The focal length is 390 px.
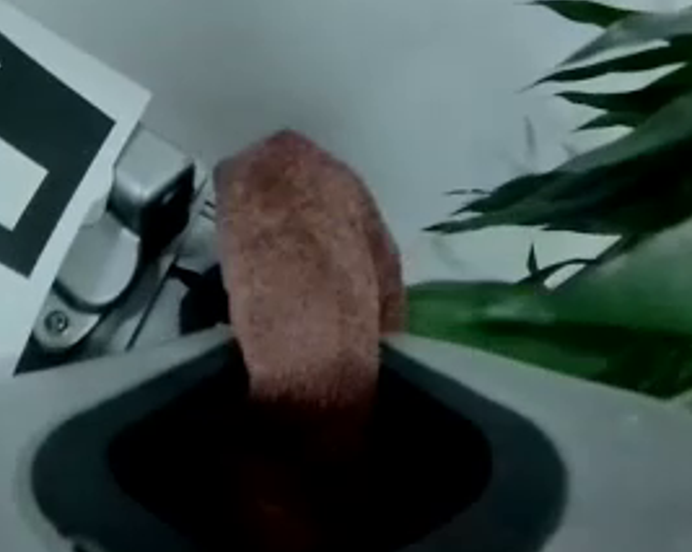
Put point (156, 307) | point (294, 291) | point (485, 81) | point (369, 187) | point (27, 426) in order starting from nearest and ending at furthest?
point (27, 426)
point (294, 291)
point (156, 307)
point (485, 81)
point (369, 187)

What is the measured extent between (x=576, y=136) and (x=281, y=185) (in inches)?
17.28

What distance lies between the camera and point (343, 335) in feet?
0.294

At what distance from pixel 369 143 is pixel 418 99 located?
6.2 cm

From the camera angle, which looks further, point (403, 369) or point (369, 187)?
point (369, 187)

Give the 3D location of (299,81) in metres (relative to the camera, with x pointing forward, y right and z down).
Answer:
(0.283, -0.037, -0.153)

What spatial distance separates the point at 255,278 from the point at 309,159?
0.107 ft

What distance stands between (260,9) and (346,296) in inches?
9.48

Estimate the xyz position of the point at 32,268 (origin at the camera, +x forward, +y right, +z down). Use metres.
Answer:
(0.071, -0.066, 0.003)

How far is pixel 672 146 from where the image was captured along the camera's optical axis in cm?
15.9

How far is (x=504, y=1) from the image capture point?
0.831 ft

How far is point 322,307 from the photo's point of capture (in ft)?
0.292

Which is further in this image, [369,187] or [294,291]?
[369,187]

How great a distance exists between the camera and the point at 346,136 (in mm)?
338

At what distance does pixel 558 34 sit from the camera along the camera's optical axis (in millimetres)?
288

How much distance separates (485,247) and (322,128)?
32.0 centimetres

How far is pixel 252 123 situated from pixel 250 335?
0.266 meters

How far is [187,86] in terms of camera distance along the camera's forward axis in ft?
0.874

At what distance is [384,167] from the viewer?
381mm

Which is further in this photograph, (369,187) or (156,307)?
(369,187)

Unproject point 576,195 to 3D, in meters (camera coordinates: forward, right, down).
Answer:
(0.214, 0.136, -0.039)

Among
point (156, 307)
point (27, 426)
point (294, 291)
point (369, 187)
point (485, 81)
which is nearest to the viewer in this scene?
point (27, 426)

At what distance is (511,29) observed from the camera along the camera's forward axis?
0.277 metres
